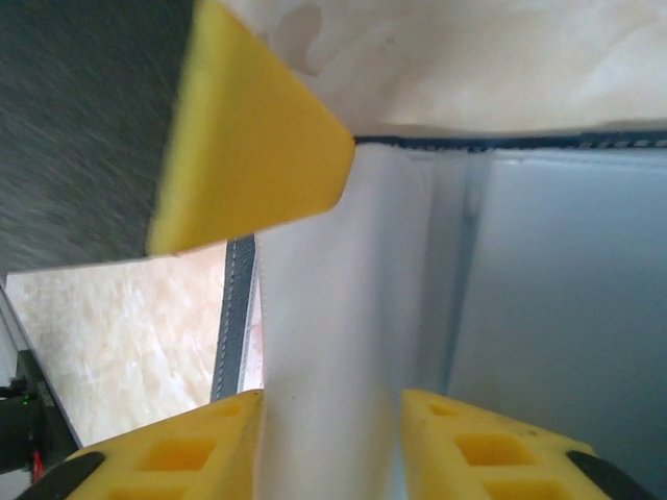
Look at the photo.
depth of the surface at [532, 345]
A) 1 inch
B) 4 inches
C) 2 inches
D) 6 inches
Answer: B
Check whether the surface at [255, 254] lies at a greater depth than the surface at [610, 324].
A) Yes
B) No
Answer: A
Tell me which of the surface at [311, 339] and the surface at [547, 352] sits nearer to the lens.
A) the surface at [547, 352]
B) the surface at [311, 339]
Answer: A
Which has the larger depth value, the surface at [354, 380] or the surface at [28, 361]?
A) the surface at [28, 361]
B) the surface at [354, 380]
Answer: A
